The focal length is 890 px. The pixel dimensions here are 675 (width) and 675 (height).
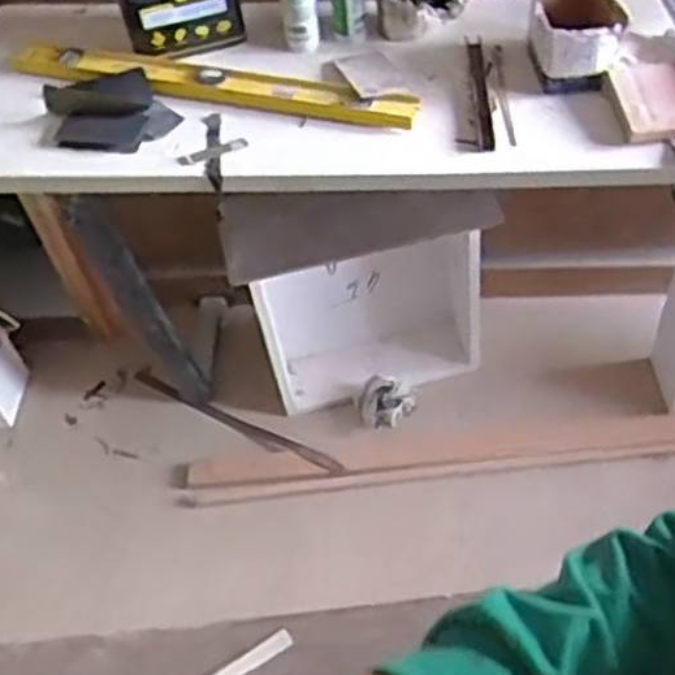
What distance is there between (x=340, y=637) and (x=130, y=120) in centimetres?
75.3

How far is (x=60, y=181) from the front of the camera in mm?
1219

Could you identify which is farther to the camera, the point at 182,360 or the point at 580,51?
the point at 182,360

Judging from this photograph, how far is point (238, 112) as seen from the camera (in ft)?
4.171

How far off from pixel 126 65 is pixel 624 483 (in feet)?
3.956

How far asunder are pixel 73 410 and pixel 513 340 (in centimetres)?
100.0

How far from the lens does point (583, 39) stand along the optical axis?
3.969 feet

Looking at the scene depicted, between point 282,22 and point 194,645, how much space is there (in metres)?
0.913

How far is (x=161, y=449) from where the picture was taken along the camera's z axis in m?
1.875

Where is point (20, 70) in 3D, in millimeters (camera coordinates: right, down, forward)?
(-468, -395, 1339)

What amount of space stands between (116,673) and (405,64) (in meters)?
0.904

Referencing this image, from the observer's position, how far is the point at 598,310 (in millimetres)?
2094

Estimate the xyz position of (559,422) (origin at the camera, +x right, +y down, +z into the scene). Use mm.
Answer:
(467, 178, 1852)

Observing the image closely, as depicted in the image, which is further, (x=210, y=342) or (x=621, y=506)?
(x=210, y=342)

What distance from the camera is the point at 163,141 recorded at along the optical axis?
49.12 inches

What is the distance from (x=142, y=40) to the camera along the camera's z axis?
135.0 centimetres

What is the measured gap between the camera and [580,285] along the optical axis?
2.046 meters

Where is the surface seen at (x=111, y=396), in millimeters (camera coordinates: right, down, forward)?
(-496, 127, 2017)

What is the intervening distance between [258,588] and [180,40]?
105.2cm

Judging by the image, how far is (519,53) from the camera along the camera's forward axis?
1.352m

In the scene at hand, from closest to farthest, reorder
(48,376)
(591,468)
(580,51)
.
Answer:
1. (580,51)
2. (591,468)
3. (48,376)

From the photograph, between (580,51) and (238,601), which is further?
(238,601)

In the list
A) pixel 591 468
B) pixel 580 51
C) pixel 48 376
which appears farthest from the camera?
pixel 48 376
